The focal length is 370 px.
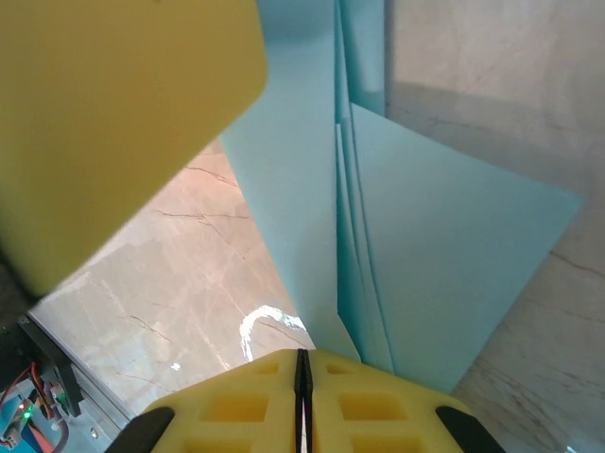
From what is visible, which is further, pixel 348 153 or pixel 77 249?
pixel 348 153

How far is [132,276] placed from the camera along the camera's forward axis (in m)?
0.160

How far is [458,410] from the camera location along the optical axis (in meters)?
0.060

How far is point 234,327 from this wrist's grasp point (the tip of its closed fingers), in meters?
0.036

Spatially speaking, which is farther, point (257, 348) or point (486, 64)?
point (257, 348)

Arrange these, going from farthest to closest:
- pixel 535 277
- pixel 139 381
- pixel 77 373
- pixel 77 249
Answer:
pixel 77 373, pixel 139 381, pixel 535 277, pixel 77 249

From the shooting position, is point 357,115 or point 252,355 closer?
point 357,115

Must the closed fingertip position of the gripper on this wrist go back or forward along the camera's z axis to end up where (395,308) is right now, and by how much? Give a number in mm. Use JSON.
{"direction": "back", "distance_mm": 19}

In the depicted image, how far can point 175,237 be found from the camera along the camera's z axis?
0.125 meters

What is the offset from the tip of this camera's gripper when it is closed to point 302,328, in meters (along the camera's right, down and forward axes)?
(0.000, -0.008, 0.007)

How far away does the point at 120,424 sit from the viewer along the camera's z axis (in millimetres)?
275

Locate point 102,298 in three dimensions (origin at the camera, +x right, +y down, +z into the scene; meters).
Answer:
(-0.104, 0.038, 0.197)

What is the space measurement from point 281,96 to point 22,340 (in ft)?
1.302

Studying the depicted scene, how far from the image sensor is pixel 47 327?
319mm

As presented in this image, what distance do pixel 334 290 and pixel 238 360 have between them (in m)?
0.062

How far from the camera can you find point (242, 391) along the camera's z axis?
0.225 ft

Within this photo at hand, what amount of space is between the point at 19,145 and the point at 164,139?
1.3 centimetres

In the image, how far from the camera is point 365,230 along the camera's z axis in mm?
72

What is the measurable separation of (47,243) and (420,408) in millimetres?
59

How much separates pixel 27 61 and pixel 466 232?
60mm

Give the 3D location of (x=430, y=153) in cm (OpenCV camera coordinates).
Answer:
(2.2, -1.2, 6.1)

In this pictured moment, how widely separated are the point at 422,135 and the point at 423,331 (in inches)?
1.47

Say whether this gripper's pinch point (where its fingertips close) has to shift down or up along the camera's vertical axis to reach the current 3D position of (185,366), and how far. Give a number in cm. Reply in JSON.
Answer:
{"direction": "down", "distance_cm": 2.4}

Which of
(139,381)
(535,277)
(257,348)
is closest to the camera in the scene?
(535,277)

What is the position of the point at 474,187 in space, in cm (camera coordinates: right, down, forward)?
(2.8, -0.6, 5.9)

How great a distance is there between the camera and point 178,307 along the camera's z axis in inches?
5.58

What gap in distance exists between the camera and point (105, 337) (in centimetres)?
21.8
